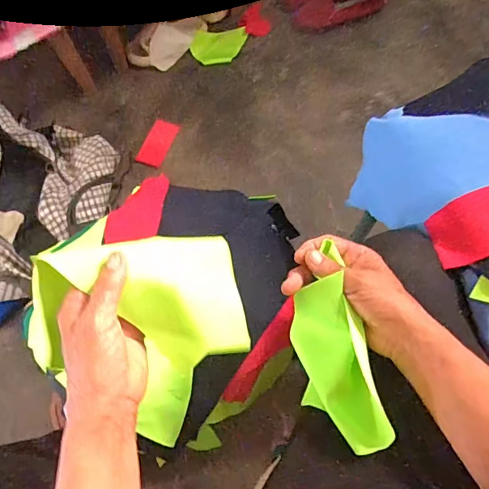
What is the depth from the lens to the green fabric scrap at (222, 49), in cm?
118.7
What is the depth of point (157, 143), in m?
1.092
